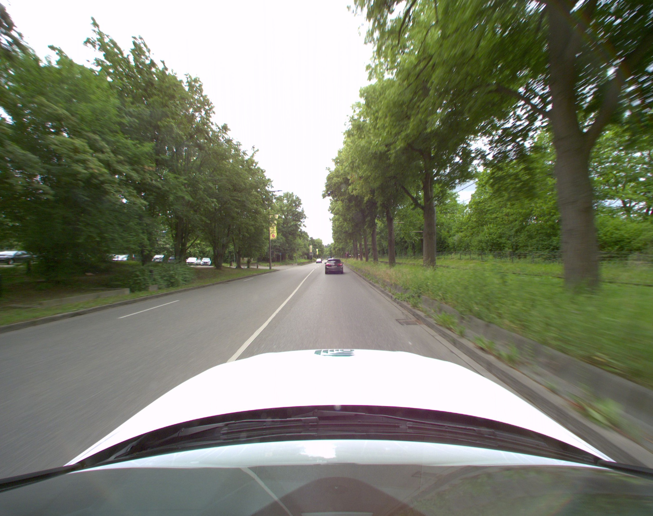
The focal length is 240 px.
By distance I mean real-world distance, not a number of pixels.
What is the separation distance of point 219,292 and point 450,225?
134 feet

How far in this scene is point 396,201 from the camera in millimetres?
17088

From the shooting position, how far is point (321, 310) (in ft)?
23.6

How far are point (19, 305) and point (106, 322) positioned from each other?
4343mm

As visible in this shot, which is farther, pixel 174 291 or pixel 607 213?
pixel 607 213

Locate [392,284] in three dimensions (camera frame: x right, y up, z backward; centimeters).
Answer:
(230, -104, -920)

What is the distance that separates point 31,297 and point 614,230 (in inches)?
1235

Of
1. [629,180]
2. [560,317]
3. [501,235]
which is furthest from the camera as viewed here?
[501,235]

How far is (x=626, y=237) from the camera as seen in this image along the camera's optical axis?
51.9ft

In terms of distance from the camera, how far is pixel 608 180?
23.6 metres

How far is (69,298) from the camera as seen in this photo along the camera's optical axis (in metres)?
8.69

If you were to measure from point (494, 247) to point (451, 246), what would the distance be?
11.2 m

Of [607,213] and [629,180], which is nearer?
[607,213]

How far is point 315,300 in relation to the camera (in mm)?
8841

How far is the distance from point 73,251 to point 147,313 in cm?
677

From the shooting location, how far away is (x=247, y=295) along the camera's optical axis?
10.7 m

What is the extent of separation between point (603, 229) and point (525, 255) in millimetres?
19696

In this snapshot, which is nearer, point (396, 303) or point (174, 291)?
point (396, 303)

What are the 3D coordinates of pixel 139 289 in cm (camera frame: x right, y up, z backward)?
(-968, -166, -1238)

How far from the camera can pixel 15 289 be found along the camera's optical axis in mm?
9396

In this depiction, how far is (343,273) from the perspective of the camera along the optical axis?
76.5 ft

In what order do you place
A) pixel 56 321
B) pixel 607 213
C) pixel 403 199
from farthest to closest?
1. pixel 607 213
2. pixel 403 199
3. pixel 56 321

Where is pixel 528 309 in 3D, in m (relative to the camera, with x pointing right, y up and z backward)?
(2.87, -0.76, -3.56)
